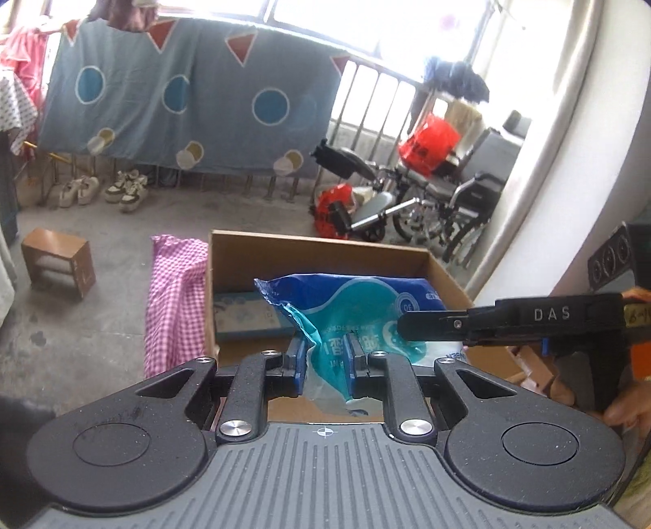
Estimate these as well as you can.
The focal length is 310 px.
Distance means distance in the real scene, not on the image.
**dist point <429, 106> to point <493, 63>? Tell me briefly.**
The real-world distance between point <429, 106> and point <493, 63> is approximately 0.70m.

**Report the point-to-point distance between point <160, 475> and point <268, 90>. Tell me briefly.**
Going straight from point <160, 475> to point <268, 90> covers 1.61m.

**between point <416, 177> and point <374, 360> which is further from camera
Answer in a sentence.**
Looking at point <416, 177> and point <374, 360>, the one further back is point <416, 177>.

**Please tell me the depth of point <493, 63> as seen from the camera. Tell me briefly.**
Point <493, 63> appears at a camera distance of 1.55m.

**Which object has the greater depth, point <160, 475> or point <376, 224>? Answer in a sentence.**
Depth comparison of point <160, 475> and point <376, 224>: the farther is point <376, 224>.

**Would you say point <268, 90> or point <429, 106> is farther from the camera? Answer in a sentence.**
Seen from the camera, of point <268, 90> and point <429, 106> the further one is point <429, 106>.

